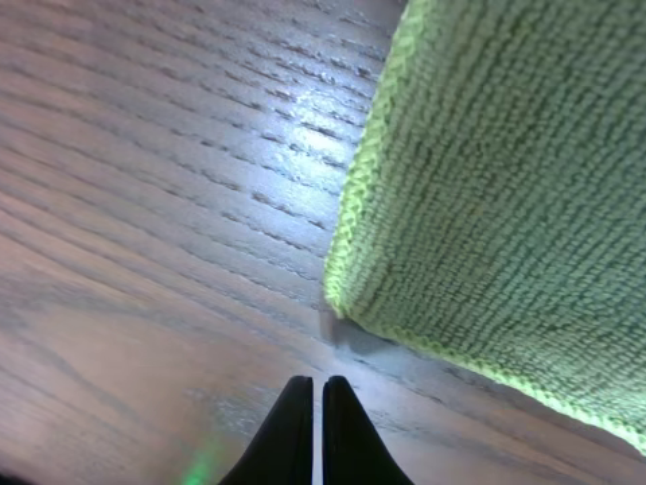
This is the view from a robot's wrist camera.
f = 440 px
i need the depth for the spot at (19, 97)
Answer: 0.094 m
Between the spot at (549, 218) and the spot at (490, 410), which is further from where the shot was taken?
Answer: The spot at (490, 410)
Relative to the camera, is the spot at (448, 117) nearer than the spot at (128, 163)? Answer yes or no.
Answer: Yes
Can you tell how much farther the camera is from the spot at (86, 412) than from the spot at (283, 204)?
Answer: 0.086 m
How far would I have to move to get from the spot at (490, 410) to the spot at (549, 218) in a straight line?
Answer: 0.051 m
